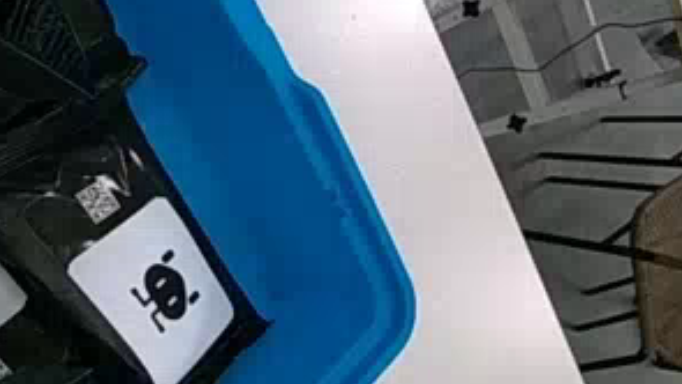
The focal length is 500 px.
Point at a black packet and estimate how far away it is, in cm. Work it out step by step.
Position in the image: (58, 193)
Endpoints: (12, 134), (215, 381)
Size in pixels = sqrt((215 - 12)^2 + (381 - 134)^2) = 320 px
Actual size: about 13.0 cm
Distance = focal length * actual size / size in pixels = 500 * 13.0 / 320 = 20.3 cm
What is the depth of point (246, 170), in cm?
23.9
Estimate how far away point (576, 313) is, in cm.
180.9
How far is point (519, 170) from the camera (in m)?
1.668
